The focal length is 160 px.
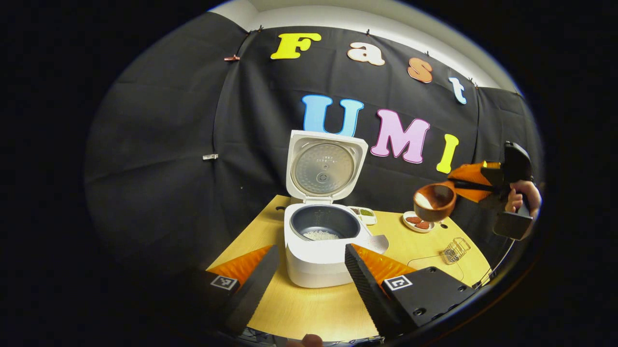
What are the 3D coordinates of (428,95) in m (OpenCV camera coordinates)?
(0.737, -0.591, 0.619)

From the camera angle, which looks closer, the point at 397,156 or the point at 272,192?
the point at 397,156

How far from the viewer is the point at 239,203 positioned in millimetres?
919

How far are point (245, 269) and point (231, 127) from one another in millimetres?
902

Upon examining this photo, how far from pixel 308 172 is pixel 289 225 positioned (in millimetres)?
193

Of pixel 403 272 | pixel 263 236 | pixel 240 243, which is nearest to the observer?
pixel 403 272

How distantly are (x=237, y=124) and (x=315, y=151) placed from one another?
0.609 meters

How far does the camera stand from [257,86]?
2.291ft

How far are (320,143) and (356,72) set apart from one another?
25.39 inches

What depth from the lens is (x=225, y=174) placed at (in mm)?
849

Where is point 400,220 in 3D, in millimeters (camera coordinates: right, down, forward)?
(503, 269, 739)

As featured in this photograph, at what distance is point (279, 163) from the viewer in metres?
0.839

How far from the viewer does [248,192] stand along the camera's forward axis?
899 mm

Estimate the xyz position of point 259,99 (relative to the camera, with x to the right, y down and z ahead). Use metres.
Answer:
(-0.284, -0.499, 0.725)

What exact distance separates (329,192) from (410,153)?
24.09 inches

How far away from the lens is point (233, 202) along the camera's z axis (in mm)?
910

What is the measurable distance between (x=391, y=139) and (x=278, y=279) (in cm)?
88.4

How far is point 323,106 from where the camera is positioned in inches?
28.77

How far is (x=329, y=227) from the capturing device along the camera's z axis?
531 mm

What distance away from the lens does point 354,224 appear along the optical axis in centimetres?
44.1

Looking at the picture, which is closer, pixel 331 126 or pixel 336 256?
pixel 336 256

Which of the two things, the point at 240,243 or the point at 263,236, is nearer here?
the point at 240,243

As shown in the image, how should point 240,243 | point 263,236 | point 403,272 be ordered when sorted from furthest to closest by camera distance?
point 263,236
point 240,243
point 403,272
